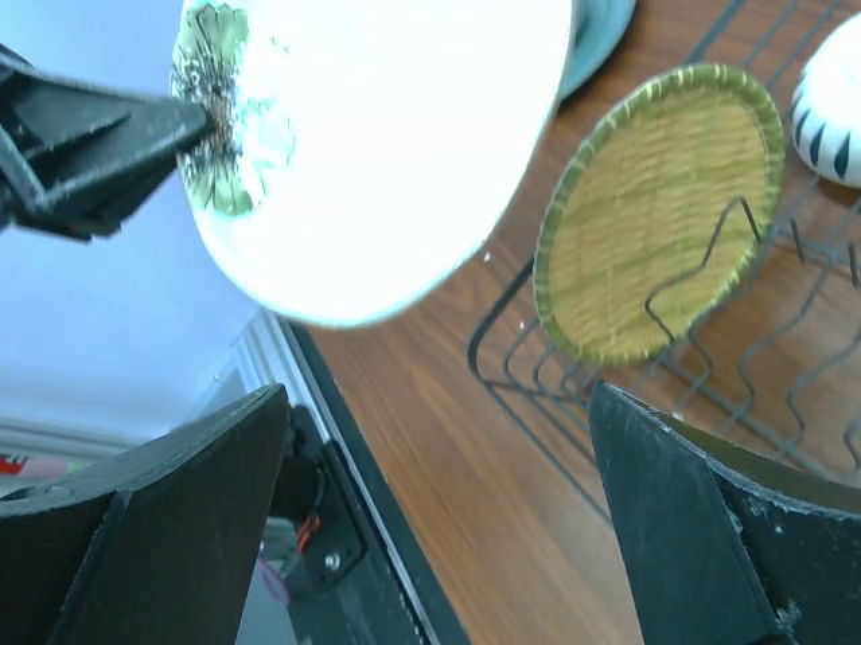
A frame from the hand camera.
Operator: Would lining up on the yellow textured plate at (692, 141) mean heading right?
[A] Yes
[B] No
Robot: A
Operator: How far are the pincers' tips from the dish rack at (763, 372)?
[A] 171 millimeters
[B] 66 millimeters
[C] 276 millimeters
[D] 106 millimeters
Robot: C
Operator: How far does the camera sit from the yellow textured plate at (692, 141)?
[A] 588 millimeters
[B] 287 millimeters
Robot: B
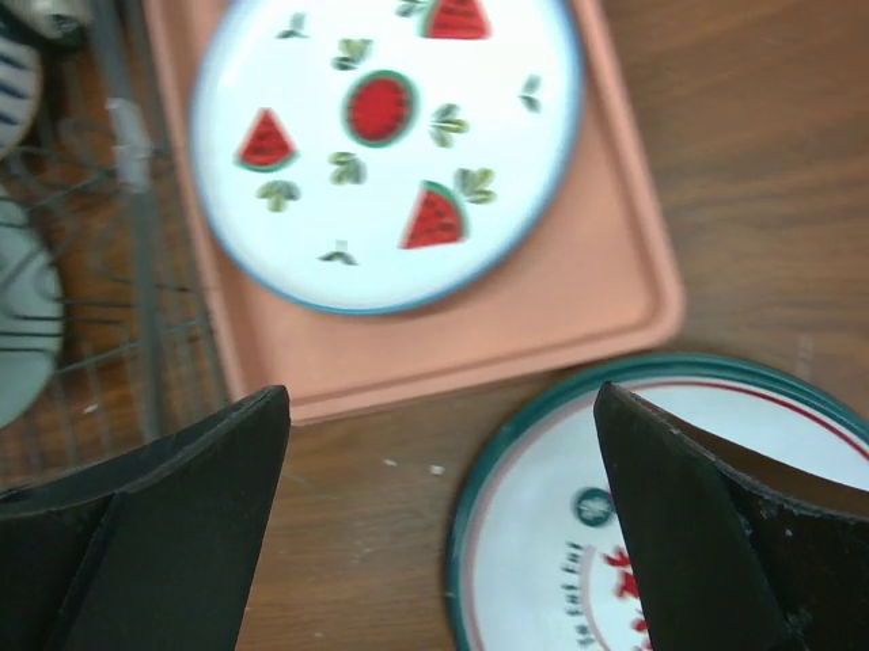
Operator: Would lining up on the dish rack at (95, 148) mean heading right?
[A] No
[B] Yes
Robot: A
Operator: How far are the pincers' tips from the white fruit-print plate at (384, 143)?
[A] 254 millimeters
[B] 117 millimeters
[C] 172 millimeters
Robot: C
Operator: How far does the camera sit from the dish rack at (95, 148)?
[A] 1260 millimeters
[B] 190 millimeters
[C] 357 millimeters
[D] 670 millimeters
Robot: C
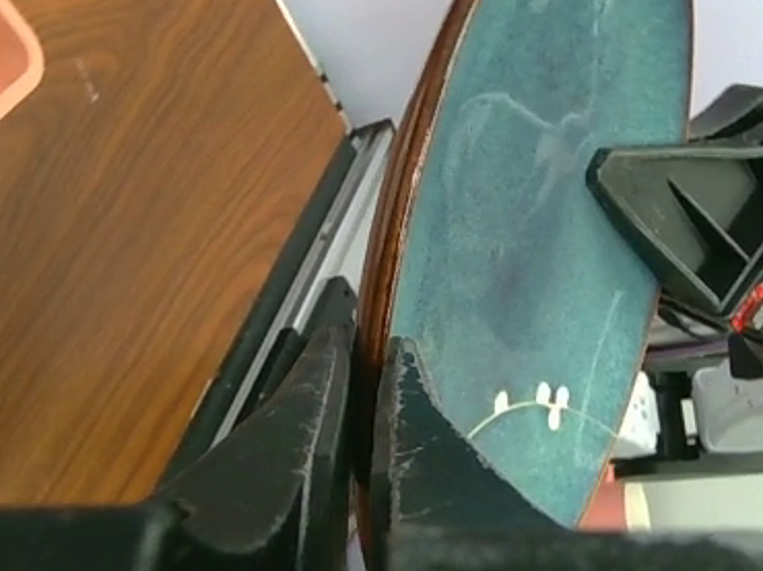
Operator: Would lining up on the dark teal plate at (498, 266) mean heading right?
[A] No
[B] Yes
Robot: B
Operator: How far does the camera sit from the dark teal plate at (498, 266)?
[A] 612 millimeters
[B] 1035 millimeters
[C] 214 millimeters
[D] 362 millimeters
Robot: C
